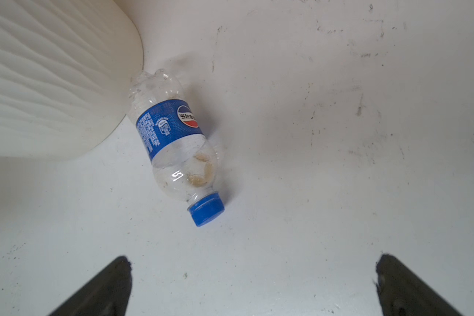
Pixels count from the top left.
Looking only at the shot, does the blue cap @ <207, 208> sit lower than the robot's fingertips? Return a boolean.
False
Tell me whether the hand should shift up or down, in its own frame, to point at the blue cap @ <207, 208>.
down
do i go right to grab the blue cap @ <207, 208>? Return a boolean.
False
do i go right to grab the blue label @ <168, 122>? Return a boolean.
False
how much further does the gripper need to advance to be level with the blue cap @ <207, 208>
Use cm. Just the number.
11.0
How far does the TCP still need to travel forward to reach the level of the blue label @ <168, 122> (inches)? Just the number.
5.9
